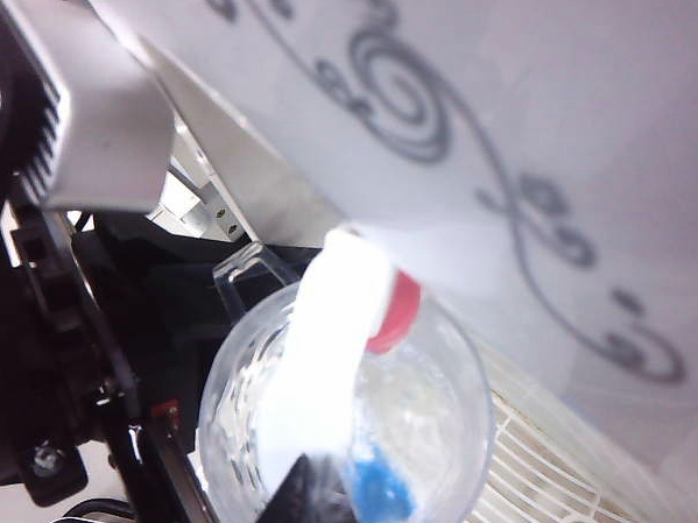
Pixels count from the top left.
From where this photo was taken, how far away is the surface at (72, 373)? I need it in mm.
approximately 135mm
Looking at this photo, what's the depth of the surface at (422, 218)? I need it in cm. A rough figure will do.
approximately 6cm
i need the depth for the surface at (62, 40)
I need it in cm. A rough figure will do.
approximately 9cm
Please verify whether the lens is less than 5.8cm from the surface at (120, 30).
no
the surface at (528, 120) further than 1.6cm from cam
yes
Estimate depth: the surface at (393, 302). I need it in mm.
approximately 103mm
